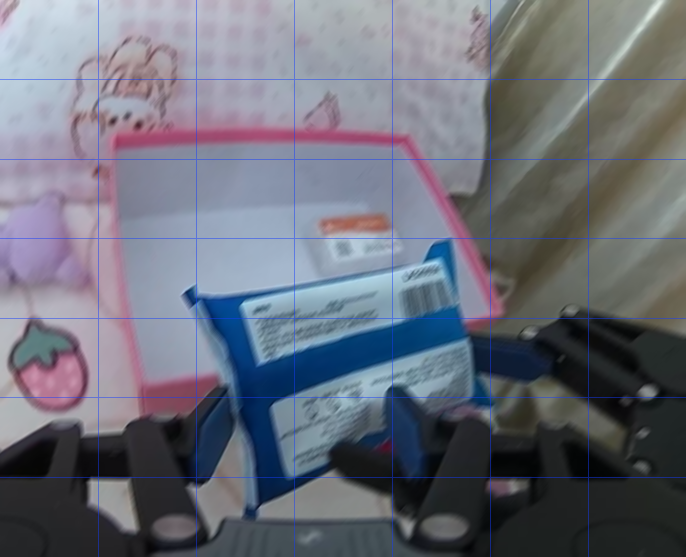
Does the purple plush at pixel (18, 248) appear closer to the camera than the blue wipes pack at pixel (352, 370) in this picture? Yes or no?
no

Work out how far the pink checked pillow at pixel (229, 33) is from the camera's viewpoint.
15.3 inches

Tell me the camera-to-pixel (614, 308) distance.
23.5 inches

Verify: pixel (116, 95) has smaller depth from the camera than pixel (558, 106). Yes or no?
yes

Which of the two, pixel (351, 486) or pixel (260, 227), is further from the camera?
pixel (260, 227)

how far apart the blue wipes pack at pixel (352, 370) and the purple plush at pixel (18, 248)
12.5 inches

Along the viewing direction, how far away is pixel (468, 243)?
15.8 inches

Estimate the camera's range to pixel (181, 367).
13.7 inches

